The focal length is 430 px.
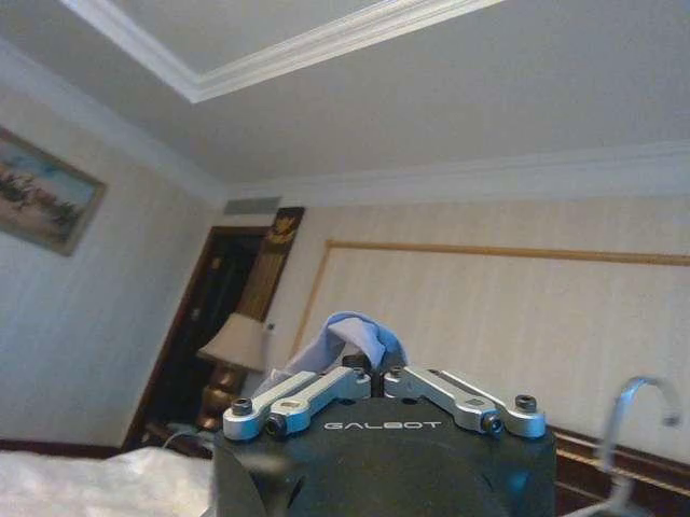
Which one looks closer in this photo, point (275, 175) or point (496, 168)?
point (496, 168)

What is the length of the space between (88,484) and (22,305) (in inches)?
86.26

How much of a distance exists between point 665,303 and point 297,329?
1.98 m

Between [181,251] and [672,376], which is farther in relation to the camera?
[181,251]

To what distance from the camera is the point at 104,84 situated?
2842mm

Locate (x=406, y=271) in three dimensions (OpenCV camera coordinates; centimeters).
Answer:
(35.1, 4.6, 249.1)

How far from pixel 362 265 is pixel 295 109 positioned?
1.02 metres

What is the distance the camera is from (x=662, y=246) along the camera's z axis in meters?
1.79

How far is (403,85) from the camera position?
6.678 ft

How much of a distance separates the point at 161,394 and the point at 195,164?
199.2 centimetres

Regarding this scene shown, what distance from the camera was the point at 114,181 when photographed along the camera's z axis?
10.873ft

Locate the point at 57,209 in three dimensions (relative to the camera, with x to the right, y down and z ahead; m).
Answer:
(-2.081, -0.393, 3.030)

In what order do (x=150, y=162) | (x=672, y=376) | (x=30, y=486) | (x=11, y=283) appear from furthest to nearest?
1. (x=150, y=162)
2. (x=11, y=283)
3. (x=672, y=376)
4. (x=30, y=486)

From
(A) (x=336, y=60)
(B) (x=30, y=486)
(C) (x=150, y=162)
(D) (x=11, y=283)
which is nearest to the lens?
(B) (x=30, y=486)

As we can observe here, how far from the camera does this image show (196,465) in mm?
1539

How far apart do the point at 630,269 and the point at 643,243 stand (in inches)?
5.12

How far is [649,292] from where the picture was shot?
1749 mm

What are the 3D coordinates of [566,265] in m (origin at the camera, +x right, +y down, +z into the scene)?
(1.030, 0.007, 1.983)

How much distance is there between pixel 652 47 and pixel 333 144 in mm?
1719

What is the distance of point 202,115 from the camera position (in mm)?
2872

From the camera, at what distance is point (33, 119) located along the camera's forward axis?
9.464 ft

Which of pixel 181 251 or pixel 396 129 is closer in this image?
pixel 396 129

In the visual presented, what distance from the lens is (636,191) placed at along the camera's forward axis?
1.93 meters
